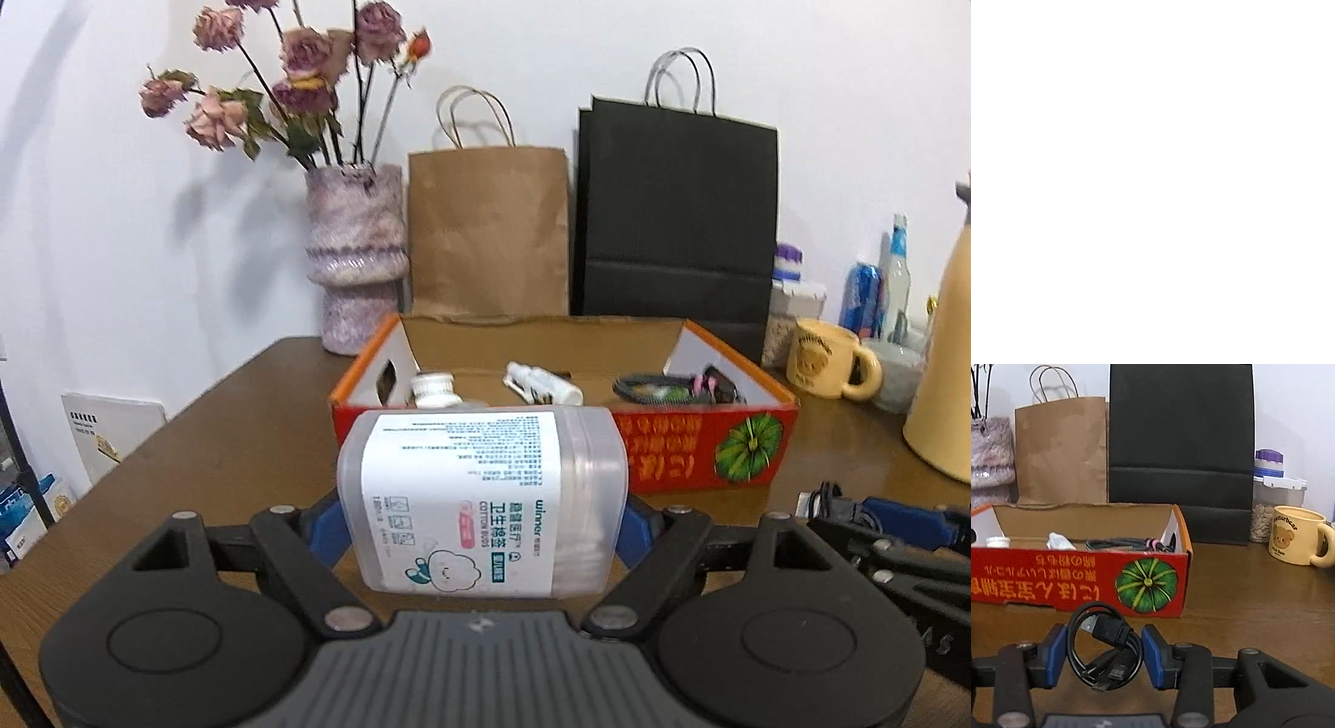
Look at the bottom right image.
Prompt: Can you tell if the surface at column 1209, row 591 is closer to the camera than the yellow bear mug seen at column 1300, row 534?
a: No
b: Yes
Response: b

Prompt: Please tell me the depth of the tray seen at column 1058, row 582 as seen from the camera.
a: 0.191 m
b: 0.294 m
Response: b

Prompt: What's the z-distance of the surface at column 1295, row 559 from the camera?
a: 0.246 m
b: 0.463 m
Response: b

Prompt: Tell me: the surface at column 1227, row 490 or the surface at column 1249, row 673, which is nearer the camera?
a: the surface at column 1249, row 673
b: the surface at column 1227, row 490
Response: a

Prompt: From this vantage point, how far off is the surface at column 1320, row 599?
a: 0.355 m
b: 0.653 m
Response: a

